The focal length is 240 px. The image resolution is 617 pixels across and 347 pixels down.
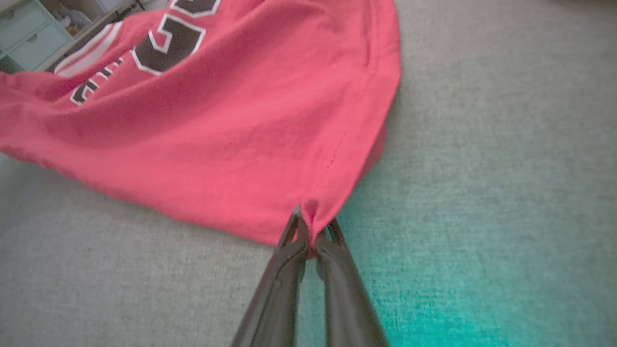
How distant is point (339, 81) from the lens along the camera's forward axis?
126 mm

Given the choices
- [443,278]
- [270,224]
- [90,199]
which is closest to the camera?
[443,278]

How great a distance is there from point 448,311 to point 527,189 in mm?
54

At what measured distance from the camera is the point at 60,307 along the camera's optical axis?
115 mm

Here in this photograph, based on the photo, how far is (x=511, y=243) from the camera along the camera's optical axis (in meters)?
0.079

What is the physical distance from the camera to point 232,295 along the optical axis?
0.314 feet

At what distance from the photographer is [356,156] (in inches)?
4.01

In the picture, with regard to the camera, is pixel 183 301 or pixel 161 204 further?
pixel 161 204

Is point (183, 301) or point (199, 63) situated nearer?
point (183, 301)

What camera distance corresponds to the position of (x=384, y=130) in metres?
0.111

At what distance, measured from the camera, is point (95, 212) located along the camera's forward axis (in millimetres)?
136

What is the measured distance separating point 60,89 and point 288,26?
19.7 cm

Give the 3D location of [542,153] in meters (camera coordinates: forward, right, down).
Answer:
(0.090, 0.092, -0.016)

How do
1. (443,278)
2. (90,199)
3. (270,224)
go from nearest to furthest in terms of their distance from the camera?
(443,278), (270,224), (90,199)

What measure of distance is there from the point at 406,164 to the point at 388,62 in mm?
63

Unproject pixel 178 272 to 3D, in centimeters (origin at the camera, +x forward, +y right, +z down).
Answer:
(10.6, -5.9, 3.6)

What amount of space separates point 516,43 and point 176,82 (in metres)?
0.193

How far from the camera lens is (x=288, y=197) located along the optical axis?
110 mm

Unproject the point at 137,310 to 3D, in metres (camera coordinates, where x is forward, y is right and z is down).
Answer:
(0.104, -0.077, 0.053)

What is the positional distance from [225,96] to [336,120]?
76mm

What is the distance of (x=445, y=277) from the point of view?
81mm

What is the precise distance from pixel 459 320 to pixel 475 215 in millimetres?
37

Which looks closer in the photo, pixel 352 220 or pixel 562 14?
pixel 352 220
